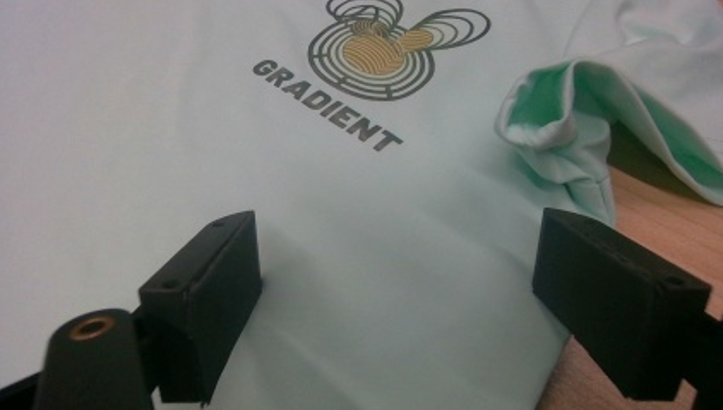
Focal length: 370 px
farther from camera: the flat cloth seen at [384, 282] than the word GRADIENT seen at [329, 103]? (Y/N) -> N.
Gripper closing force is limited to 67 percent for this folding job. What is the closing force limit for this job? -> The closing force is limited to 67 percent.
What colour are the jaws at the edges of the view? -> The jaws are black.
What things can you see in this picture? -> printed pale garment, wooden surface, gripper fingers
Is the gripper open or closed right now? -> it's open
